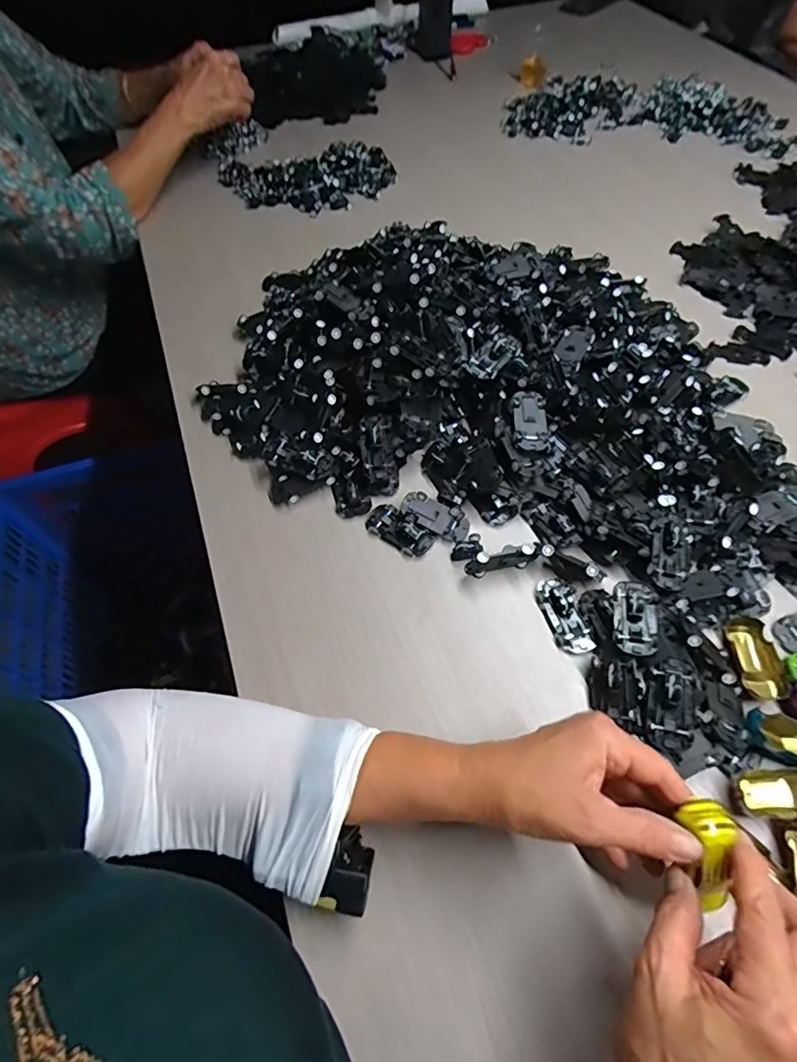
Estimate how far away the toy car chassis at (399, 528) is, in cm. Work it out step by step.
Edges: (370, 512), (429, 550)
Real size ~ 6.4 cm
Size in the image = sqrt((429 - 370)**2 + (550 - 512)**2) = 70 px
Focal length ~ 520 px
Depth = focal length * real size / size in the image = 520 * 6.4 / 70 = 47.5 cm
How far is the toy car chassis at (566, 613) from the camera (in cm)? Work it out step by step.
Edges: (548, 579), (580, 656)
Real size ~ 6.8 cm
Size in the image = sqrt((580 - 548)**2 + (656 - 579)**2) = 83 px
Depth = focal length * real size / size in the image = 520 * 6.8 / 83 = 42.6 cm
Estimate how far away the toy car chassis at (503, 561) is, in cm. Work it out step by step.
Edges: (463, 569), (540, 551)
Real size ~ 6.8 cm
Size in the image = sqrt((540 - 463)**2 + (569 - 551)**2) = 79 px
Depth = focal length * real size / size in the image = 520 * 6.8 / 79 = 44.8 cm
